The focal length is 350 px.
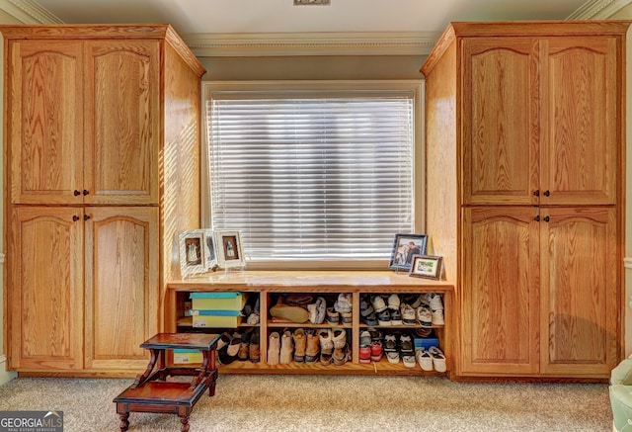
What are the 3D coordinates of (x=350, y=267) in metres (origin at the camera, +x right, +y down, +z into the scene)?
(0.27, 0.41, 2.75)

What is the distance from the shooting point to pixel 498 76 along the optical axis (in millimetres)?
2084

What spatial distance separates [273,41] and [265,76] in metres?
0.27

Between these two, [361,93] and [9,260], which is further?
[361,93]

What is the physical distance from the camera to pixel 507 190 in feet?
6.84

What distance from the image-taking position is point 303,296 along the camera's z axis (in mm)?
2436

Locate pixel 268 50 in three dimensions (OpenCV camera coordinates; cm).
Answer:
(-38, -130, 272)

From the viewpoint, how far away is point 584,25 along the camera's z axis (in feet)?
6.79

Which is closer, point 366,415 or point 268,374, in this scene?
point 366,415

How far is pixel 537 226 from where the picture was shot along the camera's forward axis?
2.09 meters

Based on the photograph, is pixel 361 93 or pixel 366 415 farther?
pixel 361 93

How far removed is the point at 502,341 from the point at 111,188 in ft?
8.48

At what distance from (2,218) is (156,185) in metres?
0.98

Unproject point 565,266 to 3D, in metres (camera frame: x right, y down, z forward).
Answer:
(1.51, 0.31, 2.10)

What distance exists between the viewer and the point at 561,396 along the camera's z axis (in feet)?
6.62

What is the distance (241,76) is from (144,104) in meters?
0.88

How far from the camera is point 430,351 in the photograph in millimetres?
2295

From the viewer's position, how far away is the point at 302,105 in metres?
2.73

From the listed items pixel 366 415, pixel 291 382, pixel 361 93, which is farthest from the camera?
pixel 361 93

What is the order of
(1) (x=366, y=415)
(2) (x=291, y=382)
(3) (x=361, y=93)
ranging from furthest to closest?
(3) (x=361, y=93) → (2) (x=291, y=382) → (1) (x=366, y=415)

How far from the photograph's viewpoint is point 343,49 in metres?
2.71

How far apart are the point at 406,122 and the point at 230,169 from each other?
145cm

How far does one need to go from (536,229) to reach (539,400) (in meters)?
0.98
